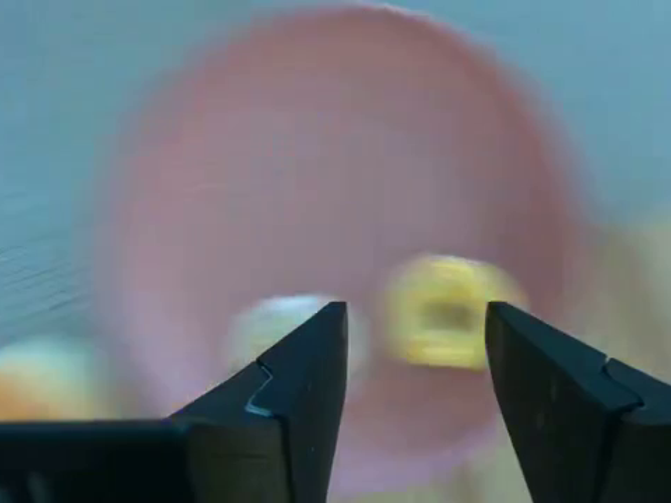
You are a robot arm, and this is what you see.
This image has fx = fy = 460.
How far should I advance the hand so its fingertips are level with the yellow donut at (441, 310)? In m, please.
0.076 m
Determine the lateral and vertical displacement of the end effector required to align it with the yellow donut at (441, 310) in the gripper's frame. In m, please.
right: 0.014 m, down: 0.035 m
